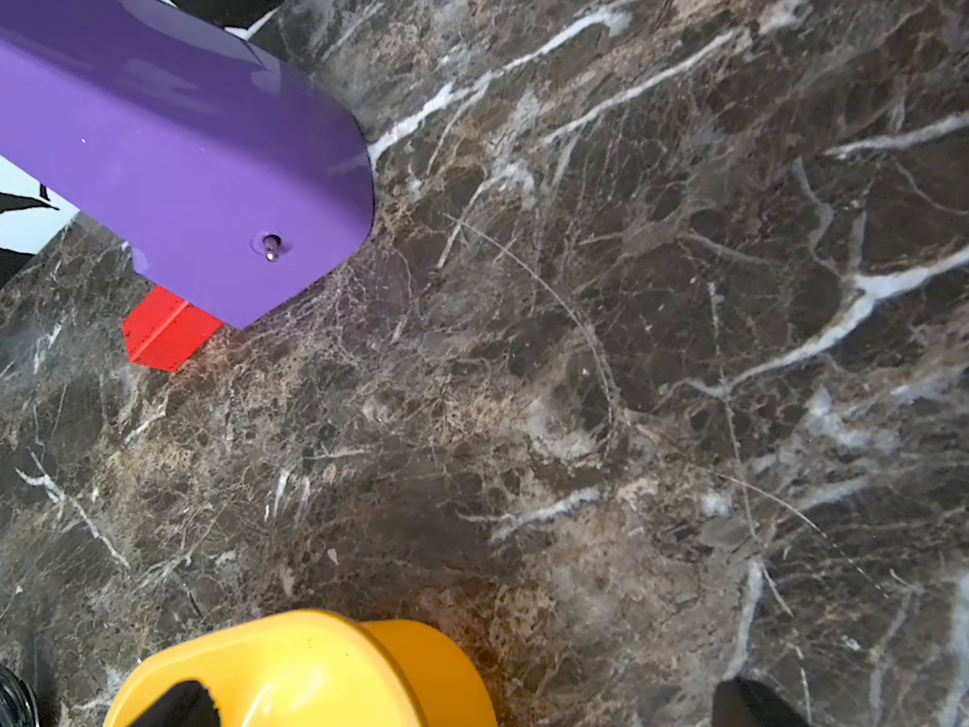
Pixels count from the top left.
How far away along the pointing direction is the small red block from the gripper fingertips in inches? Digits only.
9.4
Check the wrist cam and decide if the hand goes up or down to aim at the purple wedge stand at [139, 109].
up
How far must I push the gripper forward so the fingertips line up with the purple wedge stand in inches? Digits only.
6.6
